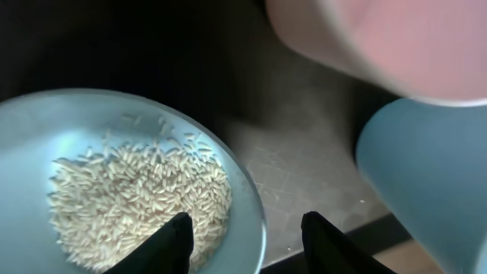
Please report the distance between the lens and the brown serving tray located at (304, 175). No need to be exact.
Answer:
Around 146 millimeters.
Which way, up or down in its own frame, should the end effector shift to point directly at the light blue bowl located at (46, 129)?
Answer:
Up.
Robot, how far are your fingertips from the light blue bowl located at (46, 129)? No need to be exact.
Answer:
Around 91 millimeters.
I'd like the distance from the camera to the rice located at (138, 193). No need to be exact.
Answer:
Around 122 millimeters.
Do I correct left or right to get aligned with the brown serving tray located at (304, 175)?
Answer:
Right.
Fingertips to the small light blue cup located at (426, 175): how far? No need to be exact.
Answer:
Around 68 millimeters.
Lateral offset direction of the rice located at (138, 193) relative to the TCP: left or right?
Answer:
Left.
